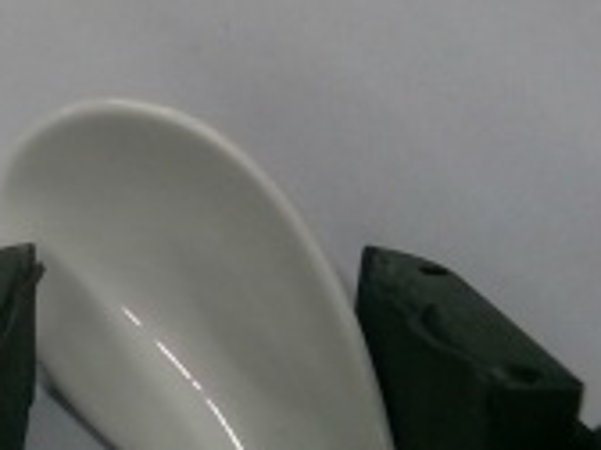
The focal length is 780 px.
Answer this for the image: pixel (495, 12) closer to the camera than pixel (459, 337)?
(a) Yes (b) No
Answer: b
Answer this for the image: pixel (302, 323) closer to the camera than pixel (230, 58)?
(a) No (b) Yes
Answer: b
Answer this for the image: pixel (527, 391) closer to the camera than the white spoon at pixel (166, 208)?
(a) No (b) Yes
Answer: b
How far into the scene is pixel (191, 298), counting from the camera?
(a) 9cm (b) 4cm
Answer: a
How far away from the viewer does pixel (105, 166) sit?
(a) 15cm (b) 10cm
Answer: b
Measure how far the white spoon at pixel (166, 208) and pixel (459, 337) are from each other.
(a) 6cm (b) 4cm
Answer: b
